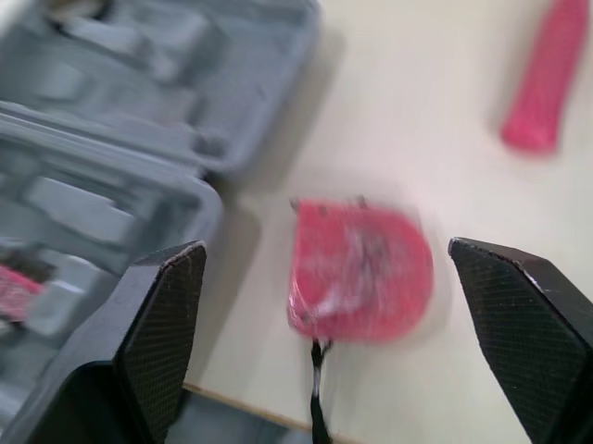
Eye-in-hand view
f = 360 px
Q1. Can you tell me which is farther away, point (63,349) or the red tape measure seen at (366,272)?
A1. red tape measure seen at (366,272)

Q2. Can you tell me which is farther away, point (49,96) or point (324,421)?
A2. point (49,96)

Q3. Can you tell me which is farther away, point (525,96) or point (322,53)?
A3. point (322,53)

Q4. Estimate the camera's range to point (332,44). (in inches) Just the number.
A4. 8.0

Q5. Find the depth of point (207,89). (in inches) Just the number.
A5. 8.0

